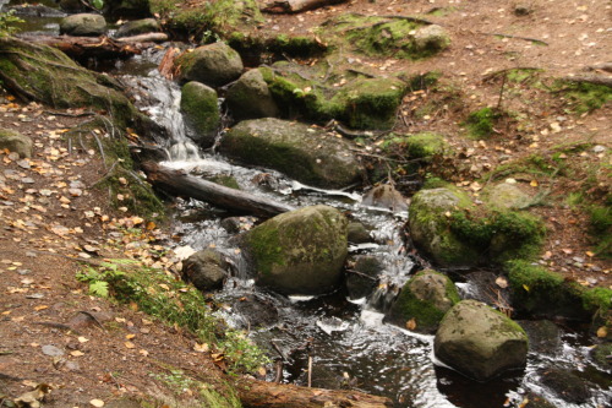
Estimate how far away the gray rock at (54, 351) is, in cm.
319.5
